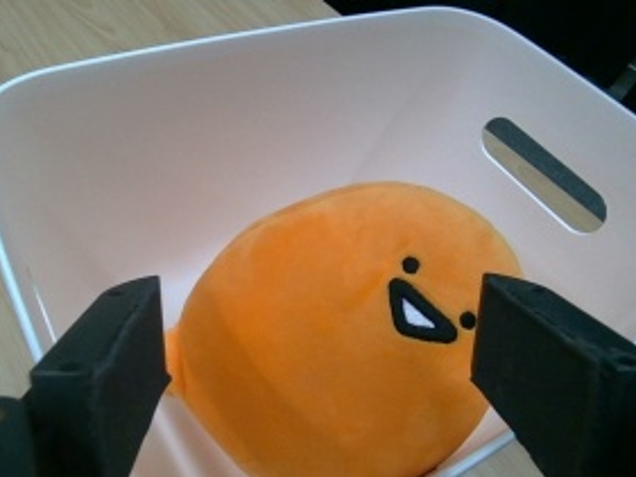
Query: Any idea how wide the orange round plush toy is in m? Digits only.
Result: 0.129
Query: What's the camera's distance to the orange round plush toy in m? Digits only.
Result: 0.167
